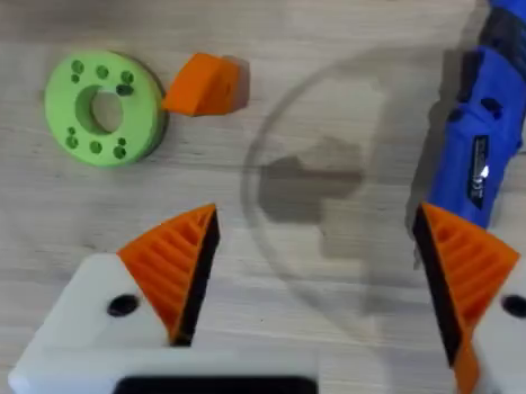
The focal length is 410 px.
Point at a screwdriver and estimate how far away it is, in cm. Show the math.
Location: (495, 124)
Edge pixels: (456, 97), (525, 116)
Apparent size = √((525 − 456)² + (116 − 97)²) = 72 px
Real size ≈ 4.7 cm
Distance = focal length × real size ÷ apparent size = 410 × 4.7 ÷ 72 = 26.8 cm
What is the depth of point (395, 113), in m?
0.322
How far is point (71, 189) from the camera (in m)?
0.351
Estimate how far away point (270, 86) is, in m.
0.324
